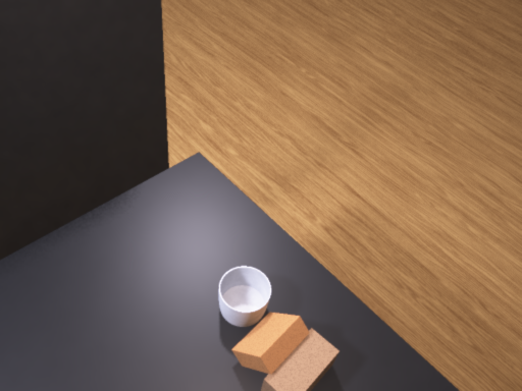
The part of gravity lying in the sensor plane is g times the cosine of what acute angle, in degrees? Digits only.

50

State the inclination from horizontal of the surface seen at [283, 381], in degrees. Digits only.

0

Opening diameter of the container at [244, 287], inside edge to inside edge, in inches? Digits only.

3.6

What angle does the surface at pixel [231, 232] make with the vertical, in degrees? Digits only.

90

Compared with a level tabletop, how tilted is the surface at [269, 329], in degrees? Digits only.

48

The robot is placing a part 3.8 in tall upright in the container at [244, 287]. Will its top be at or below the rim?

No.

